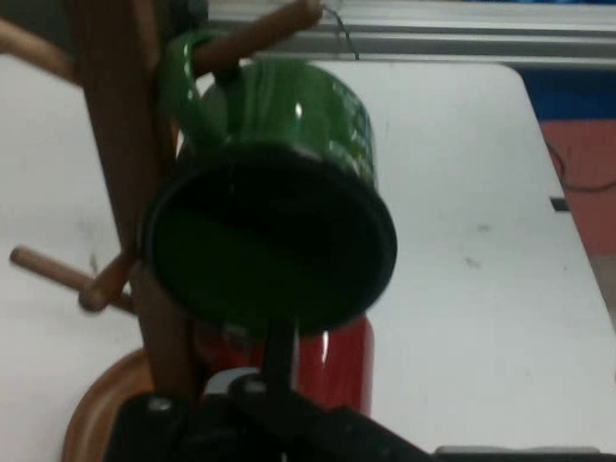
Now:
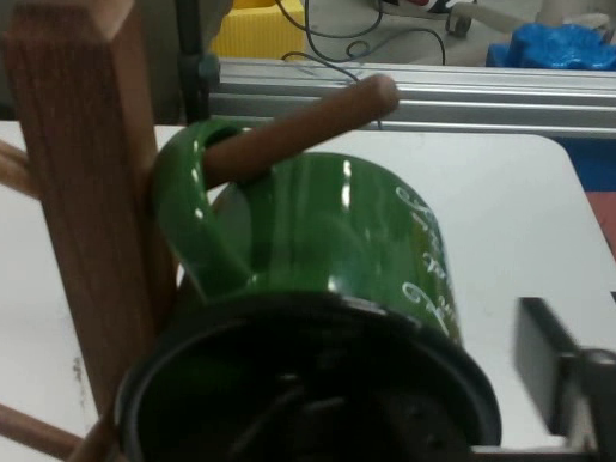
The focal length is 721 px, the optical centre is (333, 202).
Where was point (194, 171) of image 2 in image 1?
[185, 66]
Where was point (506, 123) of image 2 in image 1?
[474, 55]
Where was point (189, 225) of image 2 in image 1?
[184, 102]
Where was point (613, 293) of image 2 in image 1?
[551, 199]
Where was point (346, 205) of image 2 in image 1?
[294, 93]
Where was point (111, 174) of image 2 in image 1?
[130, 67]
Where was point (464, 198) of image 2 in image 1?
[427, 119]
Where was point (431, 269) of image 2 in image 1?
[354, 138]
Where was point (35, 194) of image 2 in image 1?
[79, 85]
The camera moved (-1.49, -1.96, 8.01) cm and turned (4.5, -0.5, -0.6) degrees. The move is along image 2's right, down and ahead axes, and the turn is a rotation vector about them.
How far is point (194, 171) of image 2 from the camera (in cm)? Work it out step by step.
In image 1: (185, 66)
Lens distortion: small
Corrected for the turn = (185, 66) rotated by (-4.5, 0.5, 0.6) degrees = (194, 123)
Shift in y = 123 − 171 = -48 px
Pixels from centre = 123 − 202 = -79 px
Depth = (focal length × move down − pixels from centre × move ahead) ÷ shift = (721 × (-1.96) − (-79) × 8.01) ÷ (-48) = (-1413.16 − (-632.79)) ÷ (-48) = -780.37 ÷ (-48) = 16.3 cm
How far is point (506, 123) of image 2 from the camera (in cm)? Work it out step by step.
In image 1: (474, 55)
Lens distortion: small
Corrected for the turn = (474, 55) rotated by (-4.5, 0.5, 0.6) degrees = (480, 114)
Shift in x = 480 − 506 = -26 px
Pixels from centre = 480 − 333 = 147 px
Depth = (focal length × move right − pixels from centre × move ahead) ÷ shift = (721 × (-1.49) − 147 × 8.01) ÷ (-26) = (-1074.29 − 1177.47) ÷ (-26) = -2251.76 ÷ (-26) = 86.6 cm
